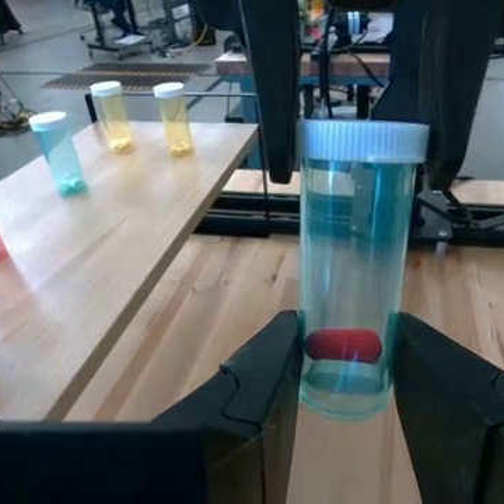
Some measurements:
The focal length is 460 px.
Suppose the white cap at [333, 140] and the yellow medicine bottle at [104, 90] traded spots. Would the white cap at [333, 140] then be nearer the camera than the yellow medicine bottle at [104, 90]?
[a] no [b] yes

a

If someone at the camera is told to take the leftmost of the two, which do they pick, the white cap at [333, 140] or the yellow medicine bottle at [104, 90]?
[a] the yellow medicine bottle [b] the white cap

a

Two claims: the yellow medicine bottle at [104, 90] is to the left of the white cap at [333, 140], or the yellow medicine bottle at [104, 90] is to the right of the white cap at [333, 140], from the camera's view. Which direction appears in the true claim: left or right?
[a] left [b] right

a

